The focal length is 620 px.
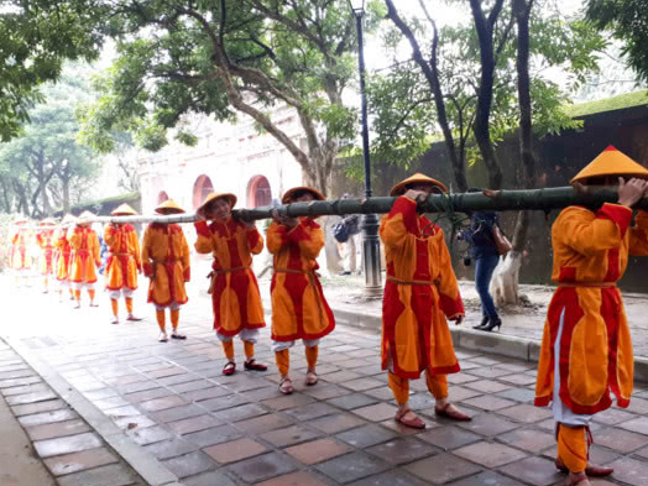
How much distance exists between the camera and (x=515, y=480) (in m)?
3.51

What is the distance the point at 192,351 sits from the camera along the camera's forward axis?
768cm

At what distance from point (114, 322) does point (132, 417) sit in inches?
219

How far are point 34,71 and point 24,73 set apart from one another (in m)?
0.26

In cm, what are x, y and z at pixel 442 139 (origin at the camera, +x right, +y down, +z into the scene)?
(261, -229, 1361)

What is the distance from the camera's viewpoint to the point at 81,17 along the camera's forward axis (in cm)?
933

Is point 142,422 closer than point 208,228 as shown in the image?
Yes

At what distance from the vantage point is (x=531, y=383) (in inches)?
218

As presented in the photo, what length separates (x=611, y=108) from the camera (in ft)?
32.9

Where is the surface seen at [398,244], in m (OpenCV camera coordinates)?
(0.52, 0.01, 4.30)

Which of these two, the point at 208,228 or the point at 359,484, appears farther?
the point at 208,228

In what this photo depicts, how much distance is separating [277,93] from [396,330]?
9568 millimetres

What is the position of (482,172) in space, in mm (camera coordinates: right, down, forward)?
(3257, -1441, 12564)

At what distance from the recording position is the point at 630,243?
342cm

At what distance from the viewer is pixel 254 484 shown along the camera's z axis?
3.66 m

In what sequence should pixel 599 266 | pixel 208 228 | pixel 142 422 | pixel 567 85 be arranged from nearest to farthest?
pixel 599 266 < pixel 142 422 < pixel 208 228 < pixel 567 85

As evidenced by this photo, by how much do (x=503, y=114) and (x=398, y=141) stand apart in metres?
1.65

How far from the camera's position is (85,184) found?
46.3 meters

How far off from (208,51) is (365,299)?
18.3ft

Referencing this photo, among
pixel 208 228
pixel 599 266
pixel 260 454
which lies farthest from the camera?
pixel 208 228

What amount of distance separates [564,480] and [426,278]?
166cm

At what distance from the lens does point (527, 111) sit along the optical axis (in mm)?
8215

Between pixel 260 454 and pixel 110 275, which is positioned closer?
pixel 260 454
